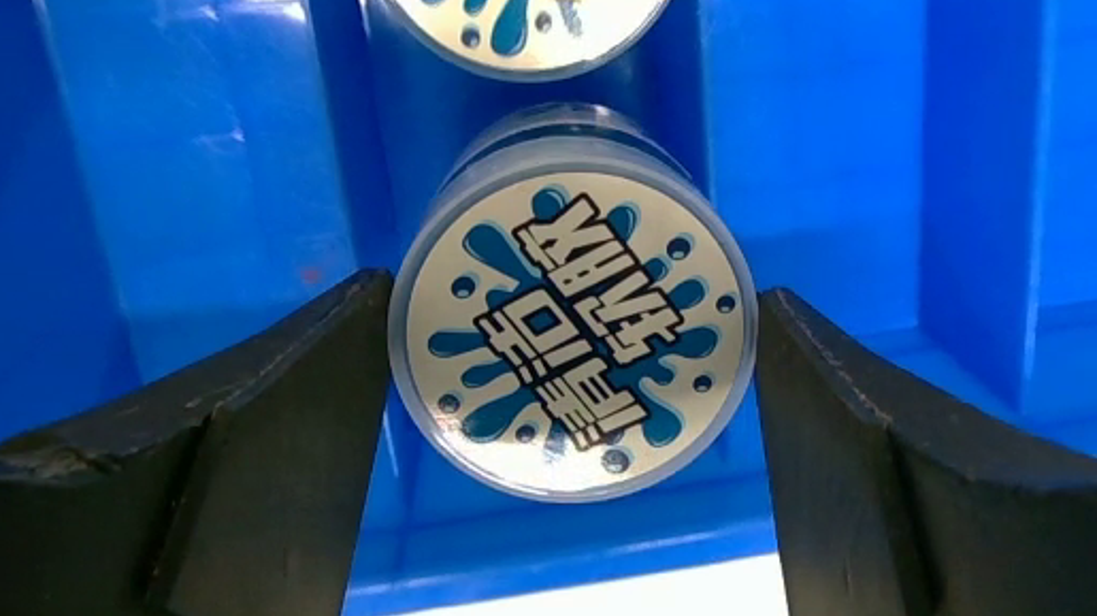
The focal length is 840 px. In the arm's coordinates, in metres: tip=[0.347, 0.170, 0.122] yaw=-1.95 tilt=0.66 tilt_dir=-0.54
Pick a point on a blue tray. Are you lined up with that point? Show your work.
Blue tray: at (963, 65)
Going straight down, the gripper lands at: (573, 299)
Gap right in the image ≈ 0.116 m
Gap up in the image ≈ 0.036 m
Image right, in the arm's axes = (cos(yaw), sin(yaw)) = (cos(-1.95), sin(-1.95)) = (-0.370, -0.929)
Image up, in the arm's axes = (-sin(yaw), cos(yaw)) = (0.929, -0.370)
Move = gap right * image right + gap up * image up = 0.116 * (-0.370, -0.929) + 0.036 * (0.929, -0.370) = (-0.009, -0.121) m
New position = tip + move = (0.347, 0.170) + (-0.009, -0.121) = (0.338, 0.049) m
Distance to move = sqrt((-0.009)^2 + (-0.121)^2) = 0.121 m
Lined up (within 0.02 m)? 0.121 >= 0.02, so no
